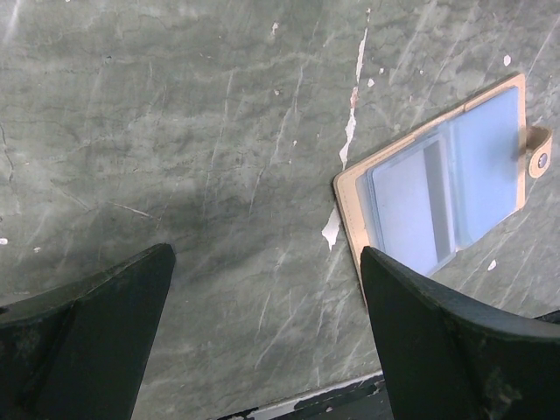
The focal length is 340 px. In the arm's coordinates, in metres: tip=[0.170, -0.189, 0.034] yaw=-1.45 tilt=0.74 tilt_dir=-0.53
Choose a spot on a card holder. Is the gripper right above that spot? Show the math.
Card holder: at (446, 189)
Going straight down, the gripper lands at: (256, 235)
Gap right in the picture ≈ 0.124 m
Gap up in the picture ≈ 0.012 m
Picture right, in the arm's axes = (cos(yaw), sin(yaw)) = (cos(-1.45), sin(-1.45)) = (0.121, -0.993)
Picture up, in the arm's axes = (-sin(yaw), cos(yaw)) = (0.993, 0.121)
Move = gap right * picture right + gap up * picture up = 0.124 * (0.121, -0.993) + 0.012 * (0.993, 0.121) = (0.027, -0.122) m
Target = tip + move = (0.170, -0.189) + (0.027, -0.122) = (0.197, -0.311) m
Distance to move = sqrt(0.027^2 + (-0.122)^2) = 0.125 m
Lined up (within 0.02 m)? 0.125 >= 0.02, so no
